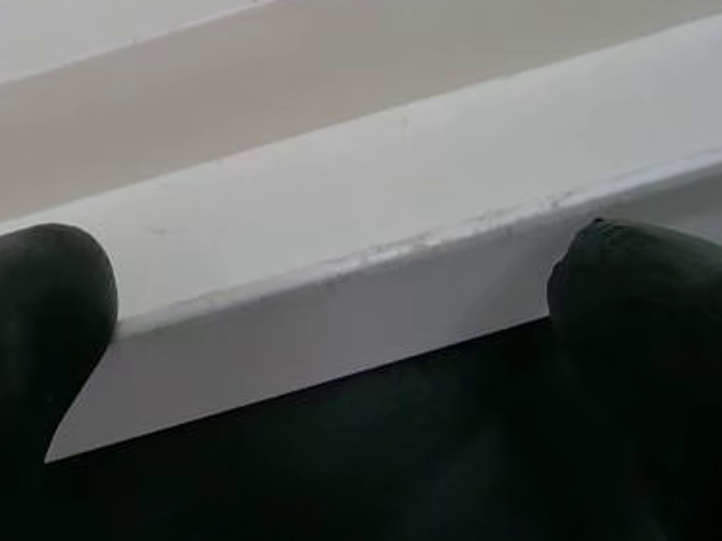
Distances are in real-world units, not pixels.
Straight-line distance, point x=636, y=276 to point x=249, y=334: 4.6 centimeters.
The vector from point x=391, y=89 to point x=210, y=176 has a length of 3.4 centimeters.
The range from the camera to point x=280, y=387 is 11.7 centimeters.
